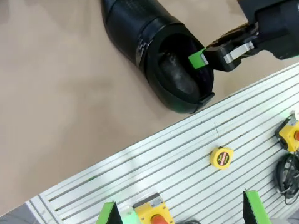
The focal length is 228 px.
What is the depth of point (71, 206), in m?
0.501
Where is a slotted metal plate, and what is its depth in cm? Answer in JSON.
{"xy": [227, 141], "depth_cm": 63.0}
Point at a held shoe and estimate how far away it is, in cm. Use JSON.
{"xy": [158, 52], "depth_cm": 28.9}
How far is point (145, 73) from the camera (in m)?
0.306
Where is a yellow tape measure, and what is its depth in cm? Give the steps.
Position in the image: (222, 158)
Endpoints: (219, 169), (223, 147)
Apparent span = sqrt((223 - 219)^2 + (169 - 147)^2) = 22 px
Real span: about 6.1 cm
Distance = focal length * real span / apparent span = 228 * 6.1 / 22 = 63.2 cm
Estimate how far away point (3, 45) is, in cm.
26.9
